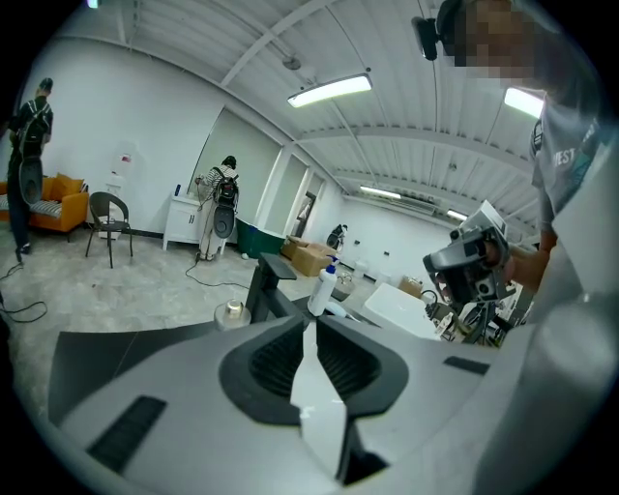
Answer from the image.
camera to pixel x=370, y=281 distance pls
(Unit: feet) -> Roughly 14.4 ft.
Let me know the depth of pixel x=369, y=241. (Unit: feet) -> Roughly 15.5 ft.
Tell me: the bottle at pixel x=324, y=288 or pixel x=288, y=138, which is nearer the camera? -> The bottle at pixel x=324, y=288.
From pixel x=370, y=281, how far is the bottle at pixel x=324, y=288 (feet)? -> Roughly 14.7 ft.
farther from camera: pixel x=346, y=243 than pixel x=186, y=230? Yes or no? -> Yes.
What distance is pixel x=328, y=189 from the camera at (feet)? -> Roughly 14.6 ft.
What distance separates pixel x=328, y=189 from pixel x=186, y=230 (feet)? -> Roughly 13.0 ft.
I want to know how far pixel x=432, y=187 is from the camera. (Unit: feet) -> Roughly 8.3 ft.
